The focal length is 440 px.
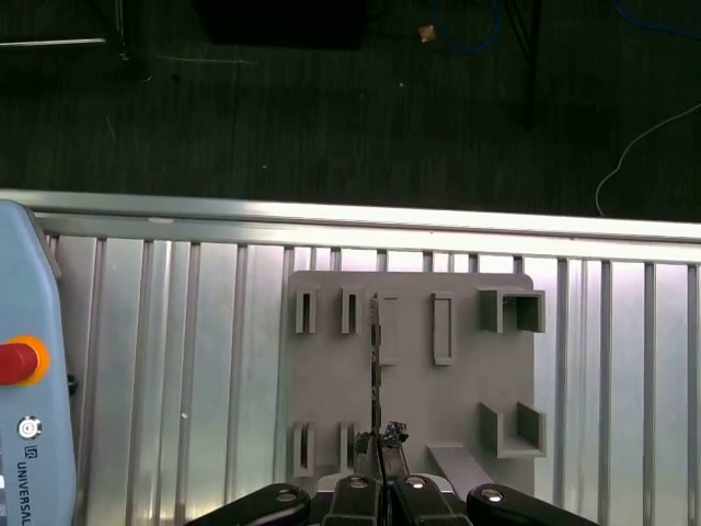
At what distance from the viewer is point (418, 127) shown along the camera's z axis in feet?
3.955

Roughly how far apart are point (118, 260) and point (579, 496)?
0.441 m

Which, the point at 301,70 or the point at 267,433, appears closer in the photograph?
the point at 267,433

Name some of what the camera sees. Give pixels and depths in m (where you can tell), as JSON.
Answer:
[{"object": "long narrow dark memory stick", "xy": [374, 355]}, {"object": "slatted aluminium table", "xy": [197, 362], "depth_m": 0.362}, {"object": "red button", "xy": [16, 364], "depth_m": 0.300}]

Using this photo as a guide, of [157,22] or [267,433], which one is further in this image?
[157,22]

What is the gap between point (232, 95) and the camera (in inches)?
46.88

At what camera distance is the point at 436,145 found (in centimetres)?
120.3

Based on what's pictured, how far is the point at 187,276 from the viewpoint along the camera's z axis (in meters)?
0.365

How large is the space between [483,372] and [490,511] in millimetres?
276

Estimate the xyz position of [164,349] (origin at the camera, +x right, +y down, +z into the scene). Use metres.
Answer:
(-0.154, 0.067, 0.361)

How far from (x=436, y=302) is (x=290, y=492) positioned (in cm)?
26.7

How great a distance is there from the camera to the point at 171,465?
35.7cm

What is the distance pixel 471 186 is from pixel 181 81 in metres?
0.853

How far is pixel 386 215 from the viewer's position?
0.373 meters

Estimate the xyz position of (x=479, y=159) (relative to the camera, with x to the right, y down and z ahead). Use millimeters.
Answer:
(363, -305, 1206)

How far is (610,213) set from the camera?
121.7 cm

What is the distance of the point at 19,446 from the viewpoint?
0.316 m

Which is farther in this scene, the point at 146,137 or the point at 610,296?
the point at 146,137
